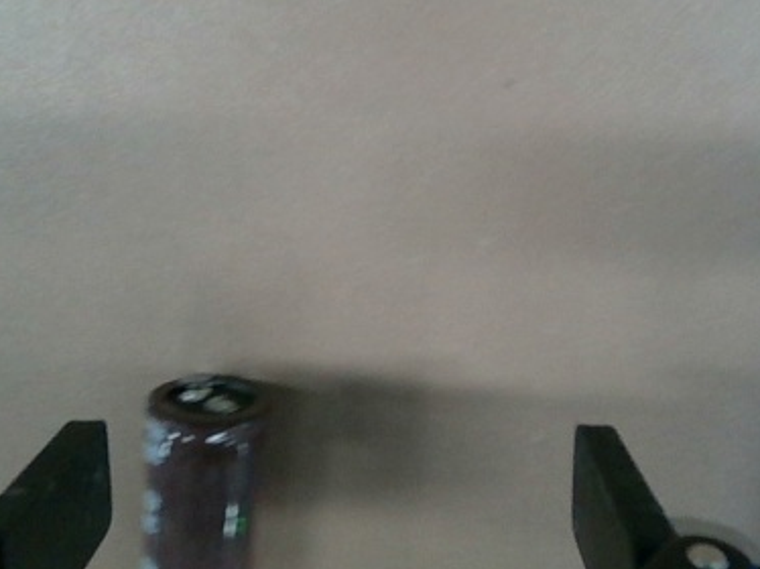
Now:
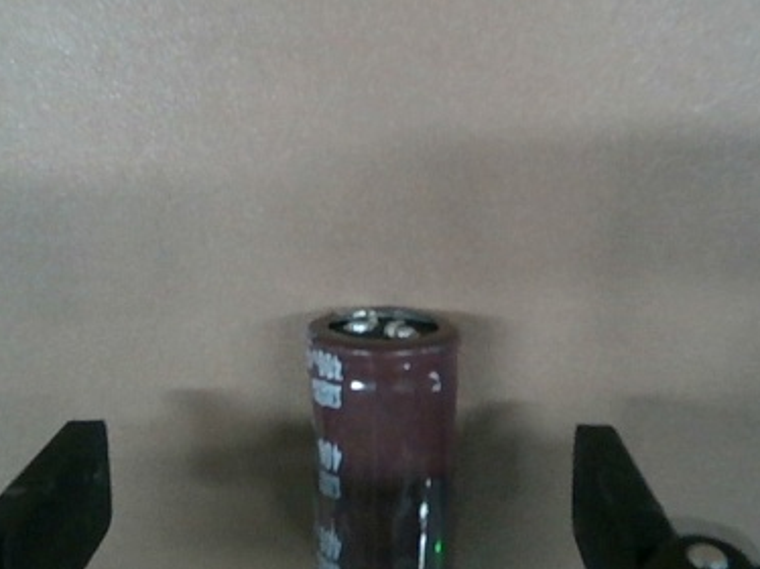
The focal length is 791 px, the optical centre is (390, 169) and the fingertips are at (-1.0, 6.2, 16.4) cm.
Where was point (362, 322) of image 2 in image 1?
[195, 390]
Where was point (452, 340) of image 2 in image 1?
[263, 414]
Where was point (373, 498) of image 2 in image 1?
[183, 538]
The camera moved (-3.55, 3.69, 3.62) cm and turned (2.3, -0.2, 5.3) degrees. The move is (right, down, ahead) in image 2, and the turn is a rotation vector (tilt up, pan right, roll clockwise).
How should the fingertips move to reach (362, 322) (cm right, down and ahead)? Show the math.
Same point in image 1: (195, 390)
Lens distortion: small
With the camera's turn undone = (195, 390) rotated by (-2.3, 0.2, -5.3) degrees = (218, 442)
Shift in x = 218 - 362 = -144 px
Pixels from centre = 218 - 390 = -172 px
Depth = (focal length * move right - pixels from centre * move ahead) / shift = (791 * (-3.55) - (-172) * 3.62) / (-144) = (-2808.05 - (-622.64)) / (-144) = -2185.41 / (-144) = 15.2 cm
Right of the camera = (x - centre x) * depth / focal length = (362 - 390) * 15.2 / 791 = -0.5 cm
Down from the camera = (y - centre y) * depth / focal length = (322 - 169) * 15.2 / 791 = 2.9 cm
Offset = (right, down, depth) - fingertips = (-0.5, 2.9, 15.2) - (-1.0, 6.2, 16.4) = (0.5, -3.3, -1.2) cm
Between the fingers? no
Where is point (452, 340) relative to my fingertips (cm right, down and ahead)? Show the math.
Same point in image 1: (263, 414)
Lens distortion: small
With the camera's turn undone = (263, 414) rotated by (-2.3, 0.2, -5.3) degrees = (289, 460)
Shift in x = 289 - 452 = -163 px
Pixels from centre = 289 - 390 = -101 px
Depth = (focal length * move right - pixels from centre * move ahead) / shift = (791 * (-3.55) - (-101) * 3.62) / (-163) = (-2808.05 - (-365.62)) / (-163) = -2442.43 / (-163) = 15.0 cm
Right of the camera = (x - centre x) * depth / focal length = (452 - 390) * 15.0 / 791 = 1.2 cm
Down from the camera = (y - centre y) * depth / focal length = (340 - 169) * 15.0 / 791 = 3.2 cm
Offset = (right, down, depth) - fingertips = (1.2, 3.2, 15.0) - (-1.0, 6.2, 16.4) = (2.2, -3.0, -1.4) cm
Between the fingers? no
